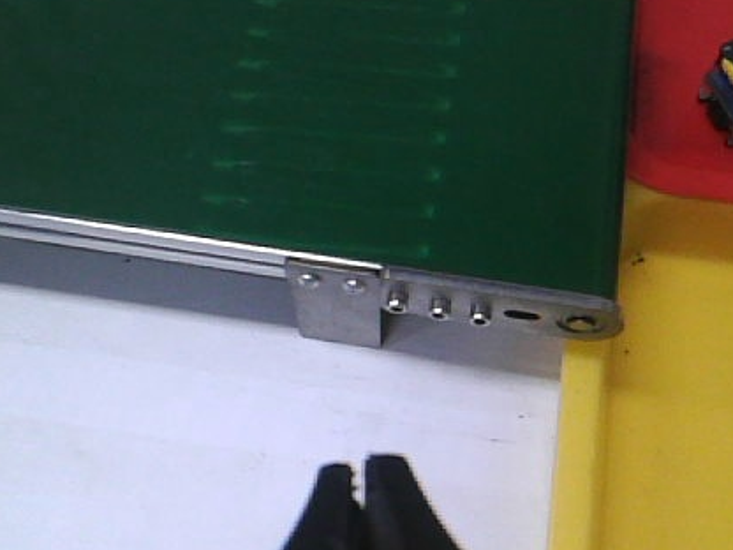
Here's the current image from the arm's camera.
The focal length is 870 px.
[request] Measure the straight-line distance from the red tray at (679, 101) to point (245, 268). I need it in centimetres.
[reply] 21.5 cm.
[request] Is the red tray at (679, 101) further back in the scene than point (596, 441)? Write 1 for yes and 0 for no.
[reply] 1
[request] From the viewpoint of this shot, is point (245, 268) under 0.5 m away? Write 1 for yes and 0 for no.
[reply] 1
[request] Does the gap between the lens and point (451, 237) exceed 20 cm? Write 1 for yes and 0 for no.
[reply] 1
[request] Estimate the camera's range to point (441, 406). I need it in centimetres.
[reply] 33.8 cm.
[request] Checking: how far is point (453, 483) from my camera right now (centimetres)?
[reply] 32.5 cm.
